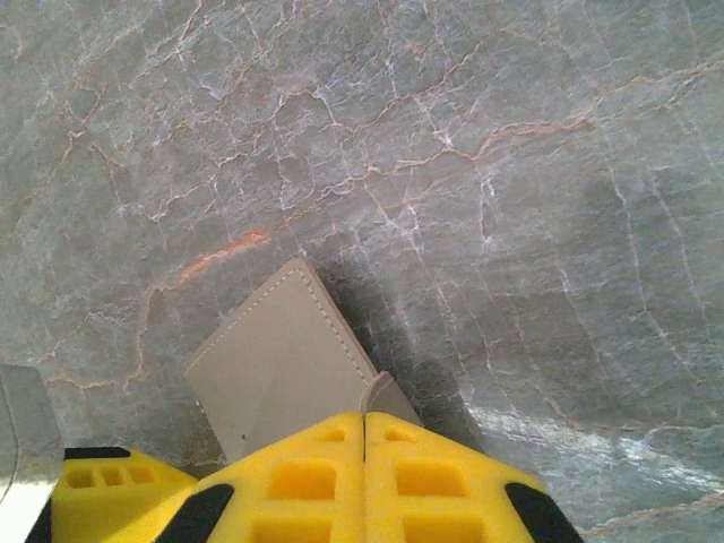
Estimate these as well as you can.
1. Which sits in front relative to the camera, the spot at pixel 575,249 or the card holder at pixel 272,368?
The spot at pixel 575,249
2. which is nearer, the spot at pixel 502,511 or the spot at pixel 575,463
The spot at pixel 502,511
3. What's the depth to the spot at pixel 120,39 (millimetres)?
196 millimetres
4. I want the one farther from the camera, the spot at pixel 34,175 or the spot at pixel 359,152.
The spot at pixel 34,175
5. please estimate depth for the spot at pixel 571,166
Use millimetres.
113 millimetres
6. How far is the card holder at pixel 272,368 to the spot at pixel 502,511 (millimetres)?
100 millimetres
